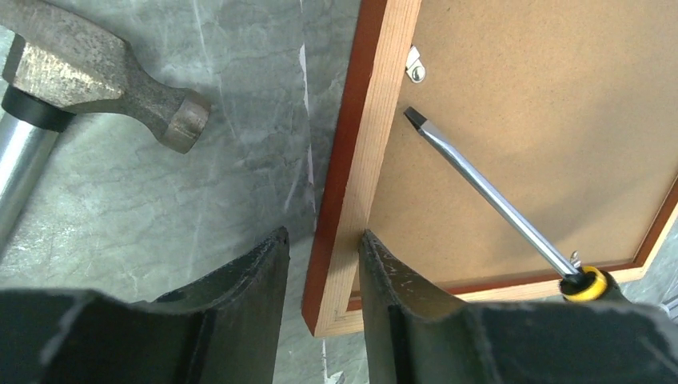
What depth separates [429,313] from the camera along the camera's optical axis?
0.067m

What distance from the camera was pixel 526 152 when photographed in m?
0.191

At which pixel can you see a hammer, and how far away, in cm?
(103, 71), 9.2 cm

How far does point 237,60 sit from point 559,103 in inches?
6.75

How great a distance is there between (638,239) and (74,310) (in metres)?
0.396

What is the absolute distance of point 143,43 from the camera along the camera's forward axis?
0.108 meters

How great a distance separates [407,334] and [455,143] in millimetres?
135

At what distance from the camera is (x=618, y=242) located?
286 millimetres

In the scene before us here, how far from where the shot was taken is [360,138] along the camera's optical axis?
0.432ft

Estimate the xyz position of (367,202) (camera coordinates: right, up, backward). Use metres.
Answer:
(0.012, -0.004, -0.143)

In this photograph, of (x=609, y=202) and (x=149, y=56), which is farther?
(x=609, y=202)

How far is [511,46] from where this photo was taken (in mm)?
160

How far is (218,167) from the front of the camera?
132 millimetres

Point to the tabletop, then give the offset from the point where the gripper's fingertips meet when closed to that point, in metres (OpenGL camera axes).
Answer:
[200, 199], offset (-0.047, 0.015, 0.016)

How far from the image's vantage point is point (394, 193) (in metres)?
0.162

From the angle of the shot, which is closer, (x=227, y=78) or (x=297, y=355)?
(x=227, y=78)

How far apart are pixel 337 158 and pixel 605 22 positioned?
166 millimetres

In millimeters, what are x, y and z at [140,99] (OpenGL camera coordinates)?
(-57, 27, -99)

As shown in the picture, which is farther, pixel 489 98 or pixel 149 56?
pixel 489 98
